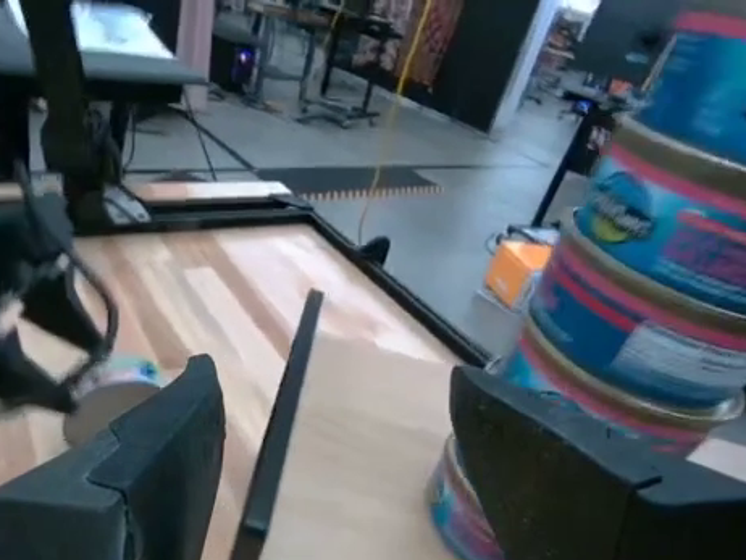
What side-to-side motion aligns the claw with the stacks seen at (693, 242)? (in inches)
4.5 in right.

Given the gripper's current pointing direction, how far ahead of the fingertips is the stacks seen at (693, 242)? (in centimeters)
About 6.2 cm.

